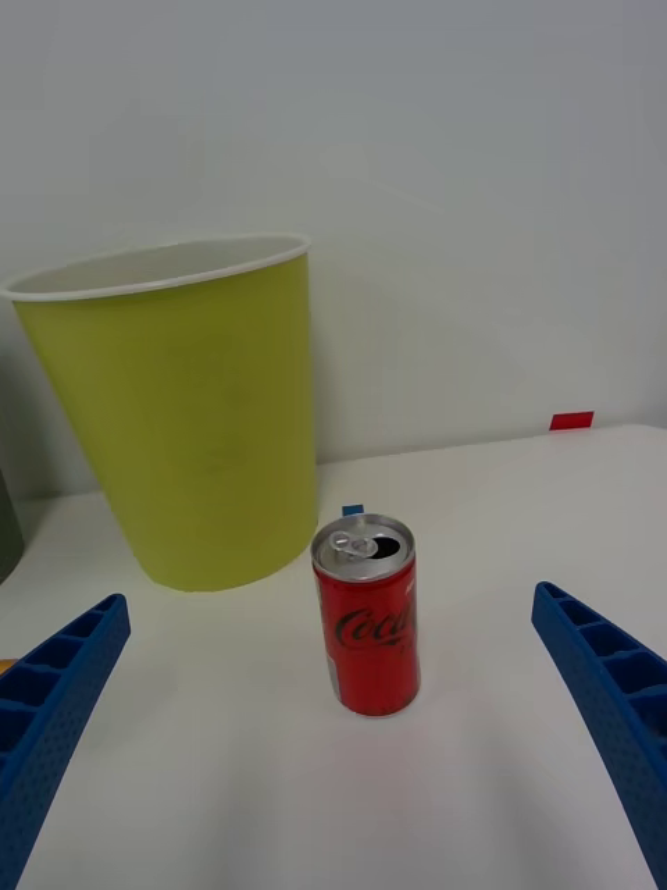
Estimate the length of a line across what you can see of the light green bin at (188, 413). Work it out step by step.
Real size ≈ 28.2 cm
Edge pixels: (151, 248), (205, 592)
Size in pixels = √((205 − 151)² + (592 − 248)²) = 348 px
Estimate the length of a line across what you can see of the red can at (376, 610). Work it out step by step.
Real size ≈ 4.8 cm
Edge pixels: (322, 612), (416, 609)
Size in pixels = √((416 − 322)² + (612 − 609)²) = 94 px
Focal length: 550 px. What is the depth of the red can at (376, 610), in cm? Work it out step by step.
Distance = focal length × real size ÷ size in pixels = 550 × 4.8 ÷ 94 = 28.1 cm
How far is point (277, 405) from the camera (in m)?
0.36
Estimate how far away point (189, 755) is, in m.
0.29
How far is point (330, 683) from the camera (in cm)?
32.4
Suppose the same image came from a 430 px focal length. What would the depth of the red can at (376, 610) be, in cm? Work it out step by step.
Distance = focal length × real size ÷ size in pixels = 430 × 4.8 ÷ 94 = 22.0 cm
